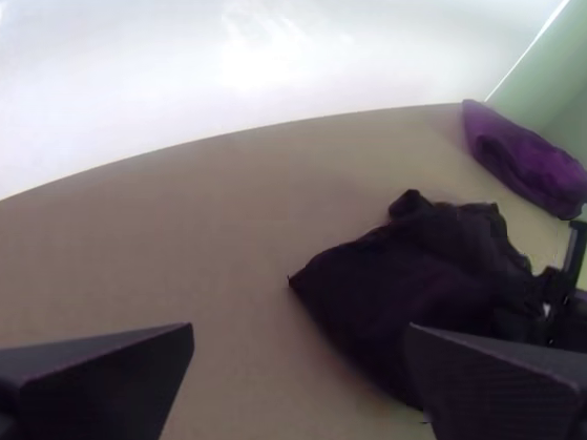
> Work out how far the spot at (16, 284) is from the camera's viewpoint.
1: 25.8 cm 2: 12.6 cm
1
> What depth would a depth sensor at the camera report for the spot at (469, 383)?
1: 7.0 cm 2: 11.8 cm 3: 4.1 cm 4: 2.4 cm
1
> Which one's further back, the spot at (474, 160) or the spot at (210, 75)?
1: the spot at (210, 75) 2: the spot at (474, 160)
2
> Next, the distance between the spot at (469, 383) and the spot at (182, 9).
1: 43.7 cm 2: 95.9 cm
1
